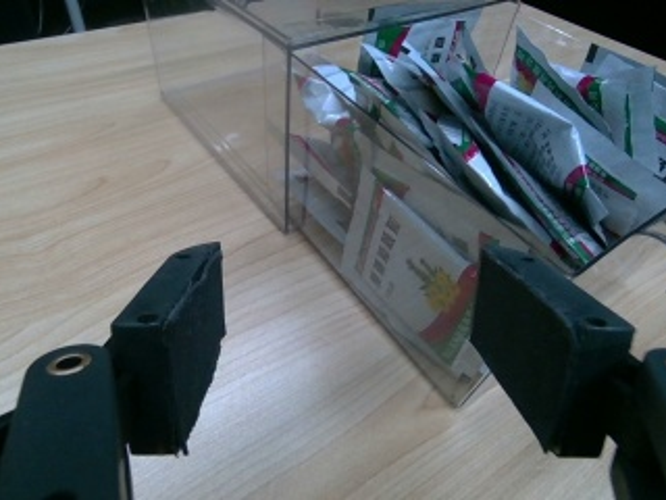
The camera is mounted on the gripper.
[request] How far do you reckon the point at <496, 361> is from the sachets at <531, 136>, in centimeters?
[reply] Just about 10.5 cm.
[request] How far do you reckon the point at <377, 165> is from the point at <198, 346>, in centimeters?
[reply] Just about 11.7 cm.
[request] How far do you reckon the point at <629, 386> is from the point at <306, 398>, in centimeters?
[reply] Just about 14.6 cm.
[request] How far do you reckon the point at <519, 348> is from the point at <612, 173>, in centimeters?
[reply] Just about 12.0 cm.
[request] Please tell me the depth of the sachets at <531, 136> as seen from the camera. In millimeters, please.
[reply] It's roughly 167 mm from the lens.
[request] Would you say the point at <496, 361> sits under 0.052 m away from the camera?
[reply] Nope
